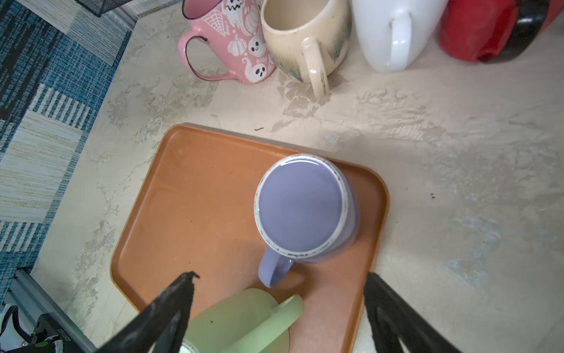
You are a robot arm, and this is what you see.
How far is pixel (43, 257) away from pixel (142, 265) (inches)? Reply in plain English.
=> The 3D distance between pixel (43, 257) and pixel (142, 265) comes to 14.4 in.
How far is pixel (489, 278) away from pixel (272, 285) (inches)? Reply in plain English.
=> The 3D distance between pixel (489, 278) and pixel (272, 285) comes to 7.0 in.
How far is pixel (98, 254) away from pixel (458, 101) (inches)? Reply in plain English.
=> The 3D distance between pixel (98, 254) and pixel (458, 101) comes to 23.6 in.
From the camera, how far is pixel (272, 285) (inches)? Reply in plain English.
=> Pixel (272, 285) sits 7.1 in from the camera.
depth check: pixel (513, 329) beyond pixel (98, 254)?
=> nope
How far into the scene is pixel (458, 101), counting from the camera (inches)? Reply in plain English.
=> Along the camera's viewing axis, pixel (458, 101) is 7.9 in out.
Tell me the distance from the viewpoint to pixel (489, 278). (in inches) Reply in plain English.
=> The distance from the camera to pixel (489, 278) is 6.3 in.
